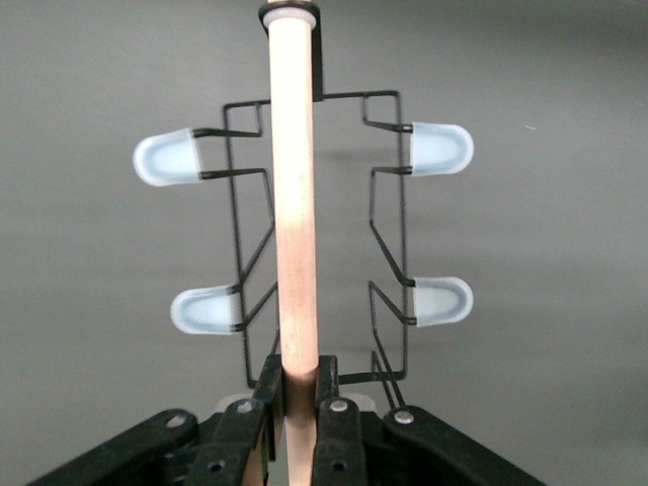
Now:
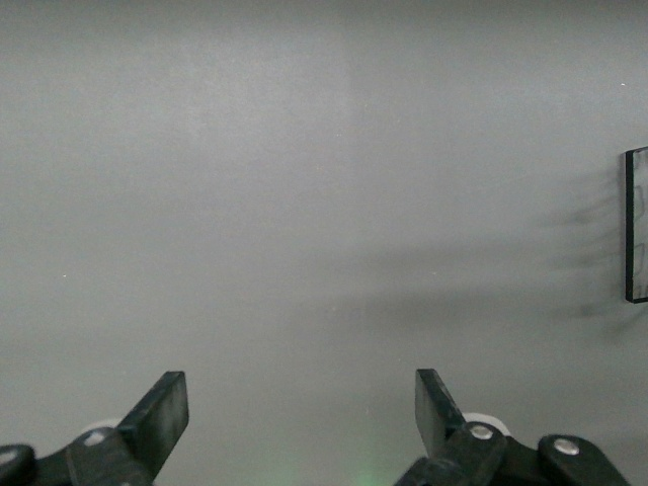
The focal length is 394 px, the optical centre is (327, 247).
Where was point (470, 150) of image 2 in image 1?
[354, 173]
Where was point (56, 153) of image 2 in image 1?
out of view
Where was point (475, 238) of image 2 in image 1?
[350, 273]
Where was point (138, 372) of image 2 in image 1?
out of view
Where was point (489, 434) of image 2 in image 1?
on the gripper
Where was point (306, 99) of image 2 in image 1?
[169, 84]
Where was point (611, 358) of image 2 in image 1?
[486, 425]
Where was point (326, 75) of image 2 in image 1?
[195, 60]
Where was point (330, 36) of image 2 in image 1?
[204, 15]
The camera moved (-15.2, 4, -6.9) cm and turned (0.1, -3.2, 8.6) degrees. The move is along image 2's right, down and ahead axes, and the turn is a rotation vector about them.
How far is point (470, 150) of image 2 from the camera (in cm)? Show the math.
Match in image 1: (354, 173)
Lens distortion: small
Corrected for the turn = (354, 173) rotated by (-0.1, 3.2, -8.6) degrees = (365, 168)
Parallax in x = 365 - 470 = -105 px
Pixels from centre = 365 - 327 = 38 px
Depth = (focal length * move right - pixels from centre * move ahead) / parallax = (394 * (-15.2) - 38 * (-6.9)) / (-105) = (-5988.8 - (-262.2)) / (-105) = -5726.6 / (-105) = 54.5 cm
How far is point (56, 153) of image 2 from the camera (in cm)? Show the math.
Match in image 1: out of view, so can't triangulate
Depth by eye ~ 53.4 cm
